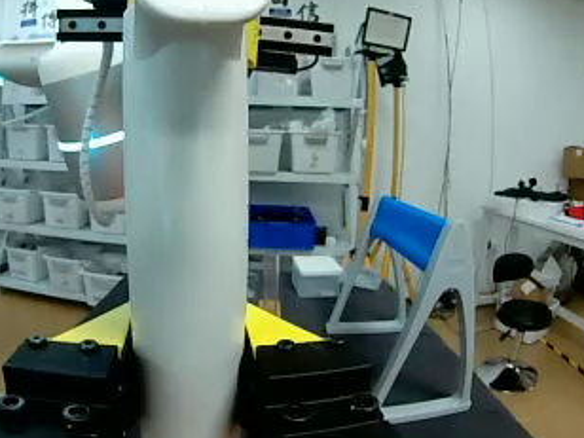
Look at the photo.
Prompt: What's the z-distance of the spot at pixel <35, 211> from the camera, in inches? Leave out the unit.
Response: 86.3

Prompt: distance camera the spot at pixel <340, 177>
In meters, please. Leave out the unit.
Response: 2.221

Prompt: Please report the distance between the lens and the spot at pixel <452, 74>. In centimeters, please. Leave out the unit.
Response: 275.2

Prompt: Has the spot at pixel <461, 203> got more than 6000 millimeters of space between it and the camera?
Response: no

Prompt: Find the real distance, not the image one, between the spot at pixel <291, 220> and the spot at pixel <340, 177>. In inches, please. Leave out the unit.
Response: 18.0

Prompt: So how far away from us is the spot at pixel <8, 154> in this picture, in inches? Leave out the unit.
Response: 89.8

